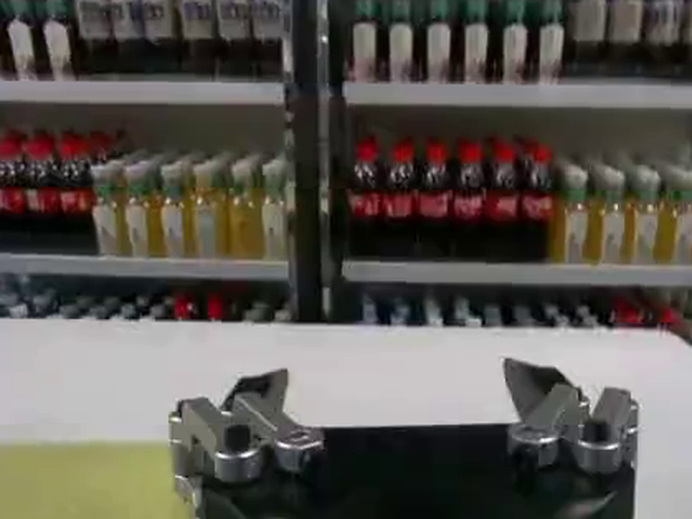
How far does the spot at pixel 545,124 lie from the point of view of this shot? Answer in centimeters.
From the viewpoint of this photo, the spot at pixel 545,124 is 133.9 cm away.
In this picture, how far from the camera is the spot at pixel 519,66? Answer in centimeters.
The spot at pixel 519,66 is at a depth of 106.7 cm.
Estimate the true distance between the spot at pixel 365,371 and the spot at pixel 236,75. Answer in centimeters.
In the real scene, the spot at pixel 365,371 and the spot at pixel 236,75 are separated by 82.0 cm, point to point.
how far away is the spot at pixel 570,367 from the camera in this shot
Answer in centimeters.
The range from the camera to the spot at pixel 570,367 is 54.2 cm.
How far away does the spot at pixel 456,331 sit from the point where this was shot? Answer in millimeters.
The camera sees the spot at pixel 456,331 at a depth of 634 mm.
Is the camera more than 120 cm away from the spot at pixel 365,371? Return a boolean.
False
